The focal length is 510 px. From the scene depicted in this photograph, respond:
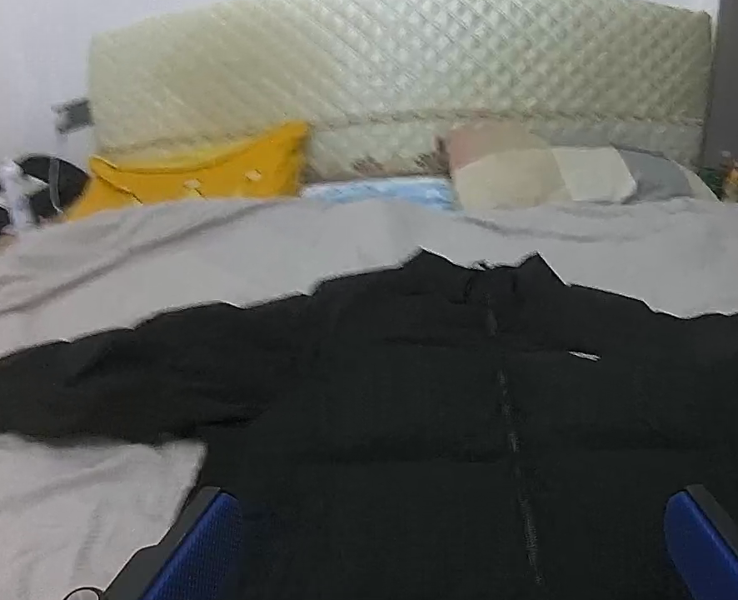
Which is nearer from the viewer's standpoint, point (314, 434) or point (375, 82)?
point (314, 434)

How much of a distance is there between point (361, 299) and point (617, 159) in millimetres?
794

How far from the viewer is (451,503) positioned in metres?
0.374

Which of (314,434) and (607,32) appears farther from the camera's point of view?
(607,32)

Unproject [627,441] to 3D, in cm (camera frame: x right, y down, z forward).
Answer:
(23.0, 12.7, 40.5)

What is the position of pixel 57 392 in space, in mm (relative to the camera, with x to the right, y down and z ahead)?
(-381, 100, 528)

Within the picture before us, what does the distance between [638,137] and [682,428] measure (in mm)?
1098

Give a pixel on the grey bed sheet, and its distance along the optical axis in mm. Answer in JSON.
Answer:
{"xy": [47, 510], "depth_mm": 437}

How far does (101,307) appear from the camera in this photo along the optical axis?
2.605 feet

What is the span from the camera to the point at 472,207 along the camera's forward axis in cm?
103.7

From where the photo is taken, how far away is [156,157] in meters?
1.273

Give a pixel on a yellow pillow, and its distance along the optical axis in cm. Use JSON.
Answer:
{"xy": [197, 177], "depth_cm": 117.2}

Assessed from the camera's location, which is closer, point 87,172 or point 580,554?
point 580,554

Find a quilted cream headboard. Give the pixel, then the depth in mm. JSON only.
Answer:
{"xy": [397, 68], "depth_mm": 1203}

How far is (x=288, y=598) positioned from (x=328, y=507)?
89 mm

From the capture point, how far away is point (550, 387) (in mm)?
479

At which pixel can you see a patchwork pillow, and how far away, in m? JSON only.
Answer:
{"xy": [539, 168], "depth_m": 1.059}

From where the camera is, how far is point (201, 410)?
1.626 ft

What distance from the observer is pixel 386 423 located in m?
0.461

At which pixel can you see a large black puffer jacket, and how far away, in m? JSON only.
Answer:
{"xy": [447, 427], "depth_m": 0.448}

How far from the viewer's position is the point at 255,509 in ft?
1.306

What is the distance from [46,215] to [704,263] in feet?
5.164
